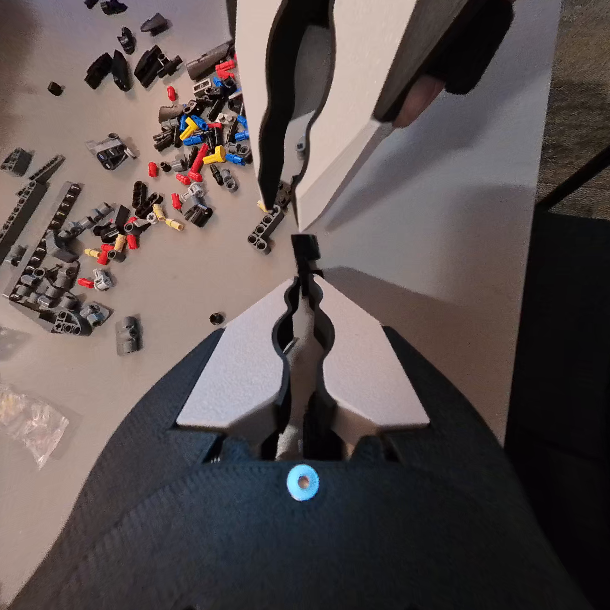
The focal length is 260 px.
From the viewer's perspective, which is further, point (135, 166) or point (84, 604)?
point (135, 166)

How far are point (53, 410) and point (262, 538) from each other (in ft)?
0.696

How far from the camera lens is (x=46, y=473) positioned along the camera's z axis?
0.166 m

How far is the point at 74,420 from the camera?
0.171 meters

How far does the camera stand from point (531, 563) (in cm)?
4.3

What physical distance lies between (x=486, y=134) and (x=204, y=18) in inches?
10.10

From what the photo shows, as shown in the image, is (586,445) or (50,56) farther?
(50,56)

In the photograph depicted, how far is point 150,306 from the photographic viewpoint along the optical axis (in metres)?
0.178

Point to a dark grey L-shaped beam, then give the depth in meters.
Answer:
(265, 231), 0.166 meters

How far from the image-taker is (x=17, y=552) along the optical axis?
159 millimetres

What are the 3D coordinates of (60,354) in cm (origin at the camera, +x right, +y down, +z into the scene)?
(-17.4, 3.5, 18.3)

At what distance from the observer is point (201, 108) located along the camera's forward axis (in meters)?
0.203

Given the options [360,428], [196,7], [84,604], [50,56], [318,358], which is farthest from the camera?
[50,56]

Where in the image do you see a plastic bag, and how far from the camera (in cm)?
(33, 425), 17.3 cm

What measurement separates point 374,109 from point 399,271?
9.1cm

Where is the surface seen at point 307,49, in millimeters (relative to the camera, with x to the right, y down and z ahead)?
(1, -105, 105)

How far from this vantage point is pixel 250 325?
0.315 feet

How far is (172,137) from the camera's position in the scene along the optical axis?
19.9 centimetres

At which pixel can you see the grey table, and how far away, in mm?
[172,337], 171 mm

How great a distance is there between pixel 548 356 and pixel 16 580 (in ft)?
1.274
